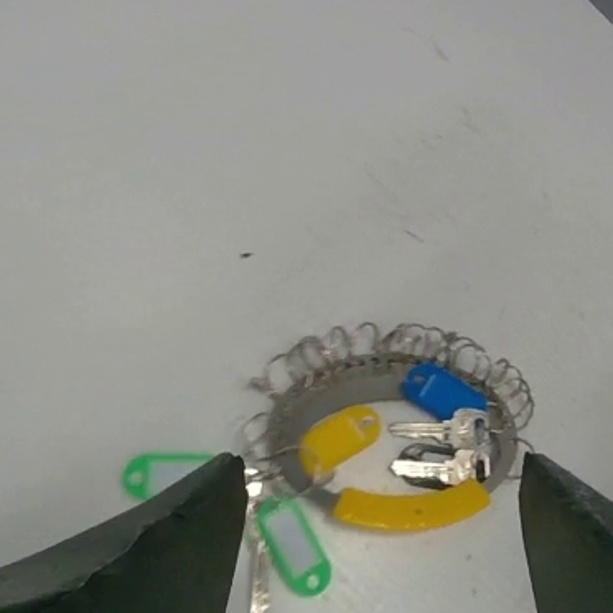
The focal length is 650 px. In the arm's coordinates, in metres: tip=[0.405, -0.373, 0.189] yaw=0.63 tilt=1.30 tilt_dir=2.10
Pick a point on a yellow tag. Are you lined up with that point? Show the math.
Yellow tag: pixel (348, 430)
Where the gripper would land, going straight down: (267, 559)
Offset right in the image ≈ 0.032 m
Offset up in the image ≈ 0.061 m
Image right, in the arm's axes = (cos(yaw), sin(yaw)) = (cos(0.63), sin(0.63)) = (0.808, 0.589)
Image up, in the arm's axes = (-sin(yaw), cos(yaw)) = (-0.589, 0.808)
Move = offset right × image right + offset up × image up = 0.032 × (0.808, 0.589) + 0.061 × (-0.589, 0.808) = (-0.010, 0.068) m
Target = tip + move = (0.405, -0.373) + (-0.010, 0.068) = (0.395, -0.305) m
Distance to move = √((-0.010)² + 0.068²) = 0.069 m
Lined up (within 0.02 m)? 0.069 ≥ 0.02, so no
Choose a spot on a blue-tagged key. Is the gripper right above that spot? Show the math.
Blue-tagged key: pixel (437, 389)
Where the gripper would land, going straight down: (267, 559)
Offset right in the image ≈ 0.078 m
Offset up in the image ≈ 0.088 m
Image right, in the arm's axes = (cos(yaw), sin(yaw)) = (cos(0.63), sin(0.63)) = (0.808, 0.589)
Image up, in the arm's axes = (-sin(yaw), cos(yaw)) = (-0.589, 0.808)
Move = offset right × image right + offset up × image up = 0.078 × (0.808, 0.589) + 0.088 × (-0.589, 0.808) = (0.011, 0.117) m
Target = tip + move = (0.405, -0.373) + (0.011, 0.117) = (0.416, -0.256) m
Distance to move = √(0.011² + 0.117²) = 0.118 m
Lined up (within 0.02 m)? 0.118 ≥ 0.02, so no
